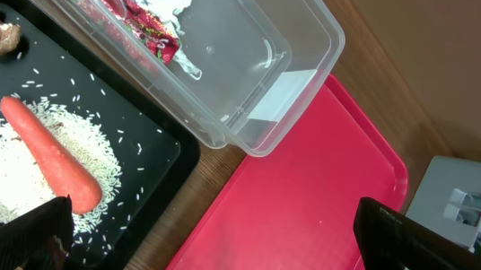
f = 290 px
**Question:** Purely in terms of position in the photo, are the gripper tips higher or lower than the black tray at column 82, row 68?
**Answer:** lower

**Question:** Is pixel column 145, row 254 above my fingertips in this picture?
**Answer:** no

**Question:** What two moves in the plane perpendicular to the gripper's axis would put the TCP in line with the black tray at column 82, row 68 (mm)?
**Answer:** left: 142 millimetres / down: 24 millimetres

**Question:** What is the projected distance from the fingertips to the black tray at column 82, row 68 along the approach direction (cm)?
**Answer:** 22.5 centimetres

